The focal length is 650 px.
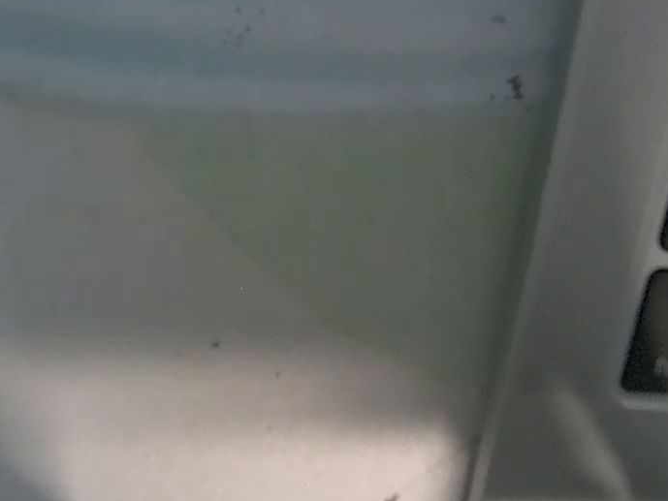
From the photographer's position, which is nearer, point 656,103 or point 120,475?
point 656,103

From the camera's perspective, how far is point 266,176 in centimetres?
8.0

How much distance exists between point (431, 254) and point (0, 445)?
0.204ft

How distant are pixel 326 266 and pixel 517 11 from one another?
0.121 feet

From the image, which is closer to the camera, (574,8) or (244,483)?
(574,8)

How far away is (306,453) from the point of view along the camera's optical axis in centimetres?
9.3

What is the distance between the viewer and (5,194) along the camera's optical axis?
8.1 cm

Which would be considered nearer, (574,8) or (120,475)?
(574,8)

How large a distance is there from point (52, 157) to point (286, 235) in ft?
0.10

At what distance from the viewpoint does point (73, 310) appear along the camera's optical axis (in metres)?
0.09

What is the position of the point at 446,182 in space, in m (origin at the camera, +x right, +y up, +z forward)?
(0.014, 0.008, 0.079)

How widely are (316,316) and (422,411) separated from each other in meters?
0.02

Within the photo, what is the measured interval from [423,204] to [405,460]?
35 millimetres

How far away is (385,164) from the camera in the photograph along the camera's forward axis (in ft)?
0.26

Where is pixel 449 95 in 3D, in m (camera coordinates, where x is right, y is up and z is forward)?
(0.014, 0.017, 0.075)

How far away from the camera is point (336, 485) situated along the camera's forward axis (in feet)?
0.31

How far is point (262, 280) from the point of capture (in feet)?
0.28

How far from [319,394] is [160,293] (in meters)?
0.02

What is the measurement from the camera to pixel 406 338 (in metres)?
0.09

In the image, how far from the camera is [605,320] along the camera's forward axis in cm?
8.2

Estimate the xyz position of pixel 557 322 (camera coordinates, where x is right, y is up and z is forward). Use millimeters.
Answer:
(29, -9, 82)
